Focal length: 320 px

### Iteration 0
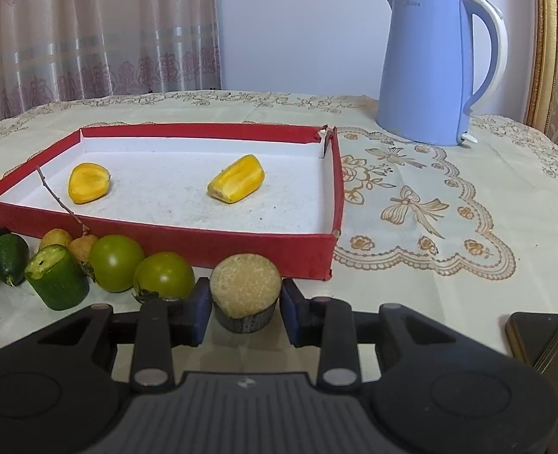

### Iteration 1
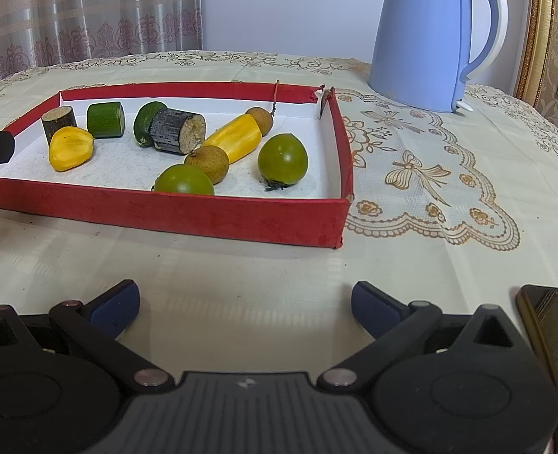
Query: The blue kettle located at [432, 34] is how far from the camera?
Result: about 34.6 cm
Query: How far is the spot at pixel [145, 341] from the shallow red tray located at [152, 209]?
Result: about 7.4 cm
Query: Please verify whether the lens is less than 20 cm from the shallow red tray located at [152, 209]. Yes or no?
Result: yes
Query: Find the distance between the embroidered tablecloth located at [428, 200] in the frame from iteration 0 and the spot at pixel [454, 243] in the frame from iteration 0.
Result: about 6.5 cm
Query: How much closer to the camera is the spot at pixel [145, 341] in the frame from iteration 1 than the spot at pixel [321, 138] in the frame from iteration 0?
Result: 20.6 cm
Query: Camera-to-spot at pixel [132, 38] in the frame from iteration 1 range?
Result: about 99.1 cm
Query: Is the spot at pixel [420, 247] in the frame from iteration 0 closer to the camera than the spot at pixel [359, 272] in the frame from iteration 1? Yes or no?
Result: no
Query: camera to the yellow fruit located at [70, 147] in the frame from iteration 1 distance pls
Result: about 22.3 cm
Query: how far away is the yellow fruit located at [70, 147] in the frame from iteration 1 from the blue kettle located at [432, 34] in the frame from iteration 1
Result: about 45.1 cm
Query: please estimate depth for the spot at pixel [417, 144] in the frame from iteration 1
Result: about 30.7 cm
